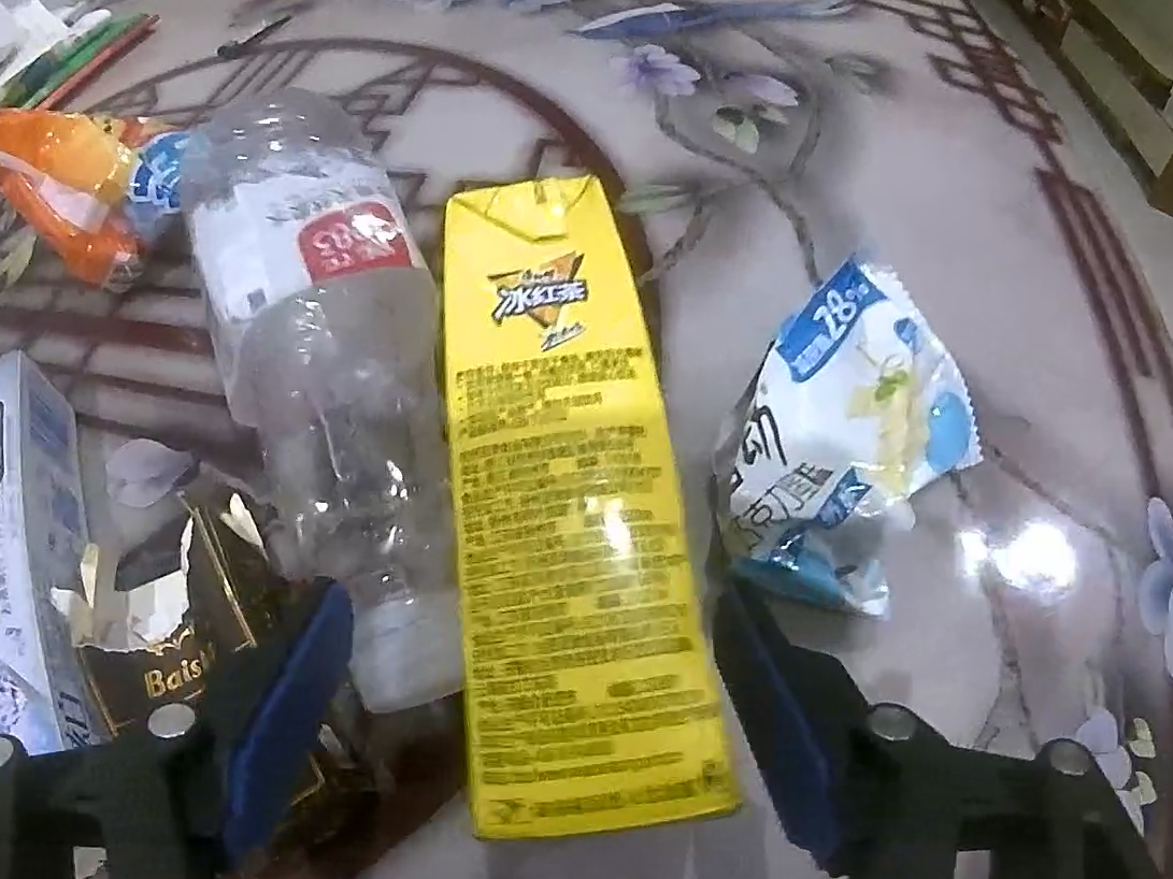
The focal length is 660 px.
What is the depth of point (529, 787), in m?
0.080
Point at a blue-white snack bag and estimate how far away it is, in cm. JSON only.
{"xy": [857, 413], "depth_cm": 13.7}
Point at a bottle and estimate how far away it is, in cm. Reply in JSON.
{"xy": [319, 291], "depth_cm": 14.0}
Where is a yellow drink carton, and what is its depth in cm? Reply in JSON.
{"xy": [595, 714], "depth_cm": 8.4}
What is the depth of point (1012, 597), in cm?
14.3
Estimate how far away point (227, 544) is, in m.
0.145
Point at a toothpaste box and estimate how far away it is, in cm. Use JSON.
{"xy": [3, 534], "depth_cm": 12.6}
